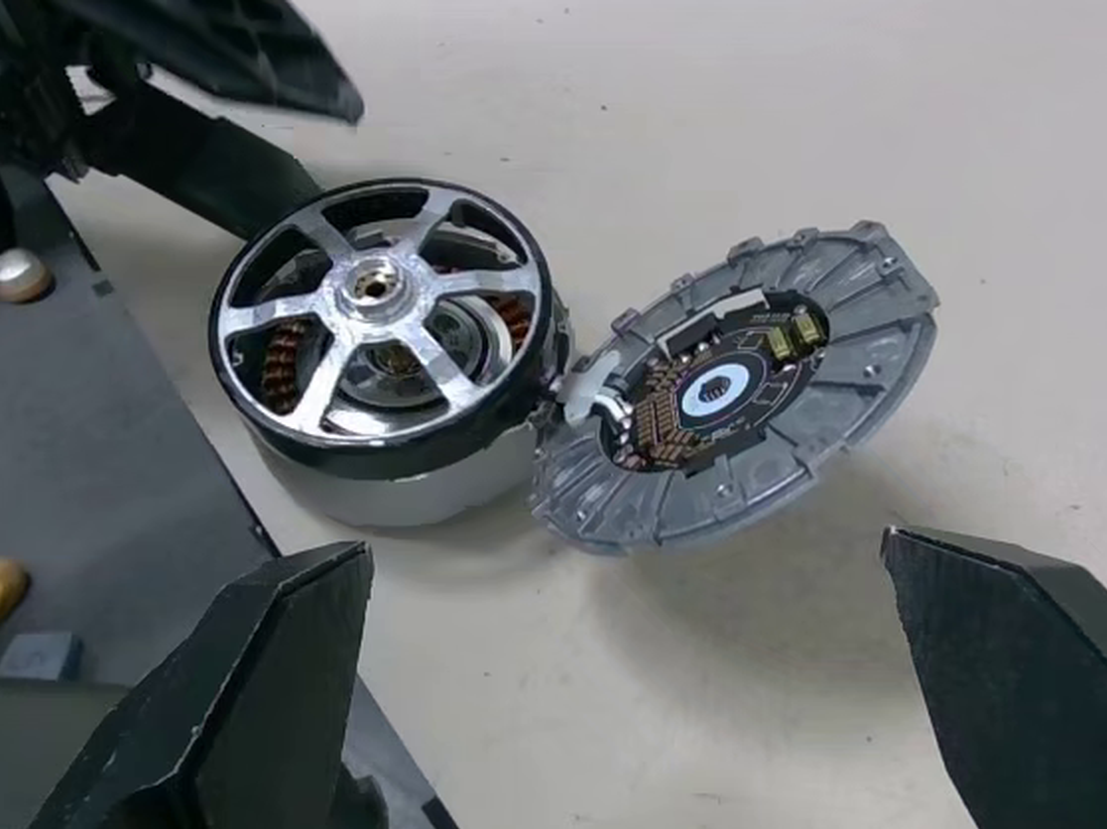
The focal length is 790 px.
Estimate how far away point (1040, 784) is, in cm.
7.2
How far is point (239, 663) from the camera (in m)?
0.067
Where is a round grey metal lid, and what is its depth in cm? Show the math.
Position in the image: (774, 357)
Opposite edges: (535, 515), (918, 274)
Size in pixels = sqrt((918 - 535)^2 + (515 - 274)^2) = 453 px
Actual size: about 8.6 cm
Distance = focal length * actual size / size in pixels = 790 * 8.6 / 453 = 15.0 cm
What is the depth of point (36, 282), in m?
1.163
